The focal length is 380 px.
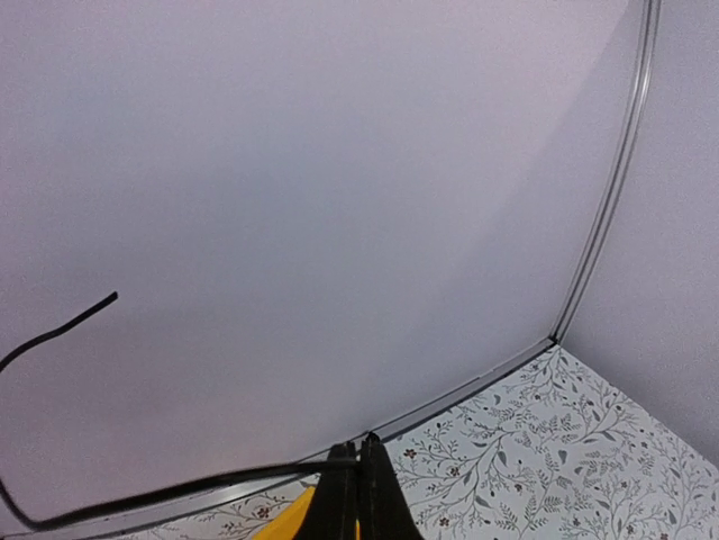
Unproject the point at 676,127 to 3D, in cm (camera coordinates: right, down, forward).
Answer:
(63.7, -27.1, 54.1)

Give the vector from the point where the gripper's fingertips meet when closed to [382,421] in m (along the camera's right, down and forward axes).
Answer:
(0.043, 0.205, 0.500)

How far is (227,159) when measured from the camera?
0.908ft

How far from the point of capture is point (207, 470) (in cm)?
42.5

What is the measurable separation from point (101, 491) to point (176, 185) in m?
0.390

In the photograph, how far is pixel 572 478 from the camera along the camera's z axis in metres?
0.492

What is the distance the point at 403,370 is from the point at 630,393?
61.5 centimetres

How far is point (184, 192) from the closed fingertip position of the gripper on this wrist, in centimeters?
24.4

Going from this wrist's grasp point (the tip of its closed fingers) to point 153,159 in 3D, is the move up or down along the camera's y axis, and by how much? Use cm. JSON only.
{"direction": "up", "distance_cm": 12.8}

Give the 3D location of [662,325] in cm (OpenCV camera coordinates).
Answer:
(65.9, 13.1, 63.5)

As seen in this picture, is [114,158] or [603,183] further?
[603,183]

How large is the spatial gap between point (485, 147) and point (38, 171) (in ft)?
1.464

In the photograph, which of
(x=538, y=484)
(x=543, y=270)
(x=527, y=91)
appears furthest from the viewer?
(x=543, y=270)

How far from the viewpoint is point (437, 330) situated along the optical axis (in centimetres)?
54.8

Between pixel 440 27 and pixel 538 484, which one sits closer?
pixel 440 27

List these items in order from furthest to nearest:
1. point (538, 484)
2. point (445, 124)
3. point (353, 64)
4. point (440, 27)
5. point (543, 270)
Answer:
point (543, 270) > point (538, 484) > point (445, 124) > point (440, 27) > point (353, 64)

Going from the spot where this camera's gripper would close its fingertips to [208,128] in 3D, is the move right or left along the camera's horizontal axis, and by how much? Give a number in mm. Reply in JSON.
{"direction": "left", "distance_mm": 109}

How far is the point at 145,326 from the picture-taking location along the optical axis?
0.975 feet

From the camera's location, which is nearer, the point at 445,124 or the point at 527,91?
the point at 445,124

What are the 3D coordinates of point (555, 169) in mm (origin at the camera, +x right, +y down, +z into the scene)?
(314, -150, 535)

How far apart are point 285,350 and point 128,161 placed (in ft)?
0.822

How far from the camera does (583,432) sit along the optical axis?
57.9 cm

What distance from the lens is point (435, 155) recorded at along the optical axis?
389 mm

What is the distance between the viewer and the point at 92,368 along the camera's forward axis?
11.10 inches

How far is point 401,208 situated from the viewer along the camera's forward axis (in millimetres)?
399

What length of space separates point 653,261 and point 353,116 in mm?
719

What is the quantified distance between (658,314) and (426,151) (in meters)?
0.671
